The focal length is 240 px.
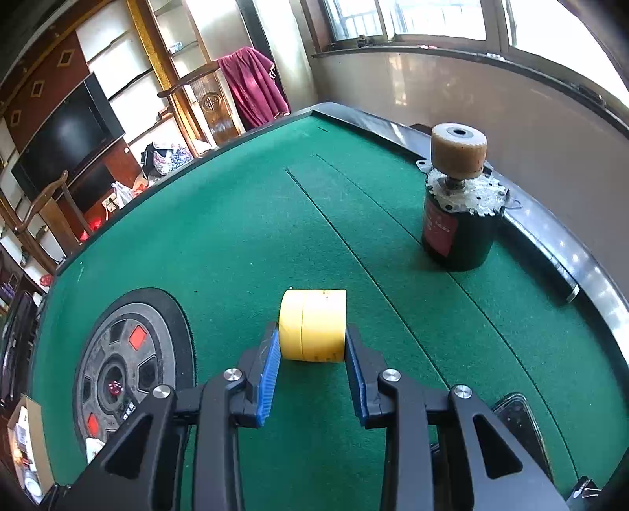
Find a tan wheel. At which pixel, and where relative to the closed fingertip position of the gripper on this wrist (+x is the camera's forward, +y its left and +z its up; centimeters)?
(458,151), offset (-3.5, -7.2, 9.4)

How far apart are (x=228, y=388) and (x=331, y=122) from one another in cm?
43.4

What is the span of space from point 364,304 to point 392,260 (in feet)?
0.13

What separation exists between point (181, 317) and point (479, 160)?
0.794 feet

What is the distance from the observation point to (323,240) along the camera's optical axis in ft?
0.65

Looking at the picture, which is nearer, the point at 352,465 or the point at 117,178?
the point at 352,465

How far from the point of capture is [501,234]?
0.15 m

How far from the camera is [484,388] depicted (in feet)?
0.32

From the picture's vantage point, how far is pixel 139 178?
1548 millimetres

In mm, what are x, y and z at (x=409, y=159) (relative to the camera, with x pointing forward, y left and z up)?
(245, -112, 124)

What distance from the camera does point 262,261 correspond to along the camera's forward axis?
0.20m

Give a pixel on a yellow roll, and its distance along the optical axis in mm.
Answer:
[313,324], 111 mm

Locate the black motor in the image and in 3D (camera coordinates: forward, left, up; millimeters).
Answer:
(458, 228), at (121, -85, 22)

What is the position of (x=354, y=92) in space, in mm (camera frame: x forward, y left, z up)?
(1260, -274, 1134)

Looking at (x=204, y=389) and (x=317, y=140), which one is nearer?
(x=204, y=389)

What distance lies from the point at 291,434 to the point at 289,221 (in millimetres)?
179

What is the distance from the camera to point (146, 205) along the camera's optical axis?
1.260 ft

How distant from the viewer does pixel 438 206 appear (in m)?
0.12

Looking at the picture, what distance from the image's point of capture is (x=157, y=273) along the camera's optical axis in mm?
237

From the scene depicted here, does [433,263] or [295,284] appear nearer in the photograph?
[433,263]
